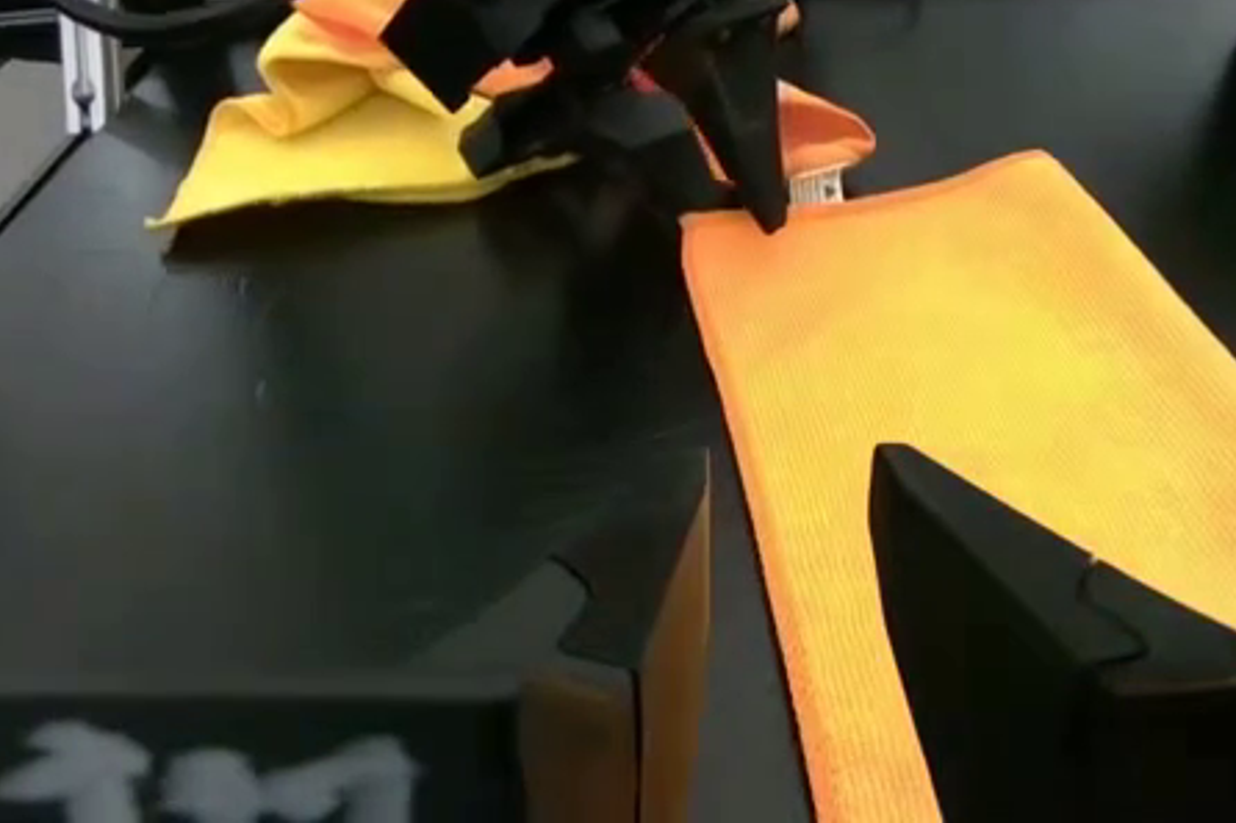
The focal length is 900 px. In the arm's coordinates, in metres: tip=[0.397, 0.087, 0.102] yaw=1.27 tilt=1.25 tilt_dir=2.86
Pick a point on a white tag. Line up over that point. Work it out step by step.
White tag: pixel (821, 184)
Where the gripper would land: below the picture
Gap right in the picture: about 0.028 m
Gap up in the picture: about 0.240 m
Picture right, in the arm's axes = (cos(yaw), sin(yaw)) = (cos(1.27), sin(1.27)) = (0.296, 0.955)
Picture up, in the arm's axes = (-sin(yaw), cos(yaw)) = (-0.955, 0.296)
Move = gap right * picture right + gap up * picture up = 0.028 * (0.296, 0.955) + 0.240 * (-0.955, 0.296) = (-0.221, 0.098) m
New position = tip + move = (0.397, 0.087) + (-0.221, 0.098) = (0.176, 0.185) m
Length of the move = sqrt((-0.221)^2 + 0.098^2) = 0.242 m
Lined up to begin with (within 0.02 m)? 0.242 >= 0.02, so no
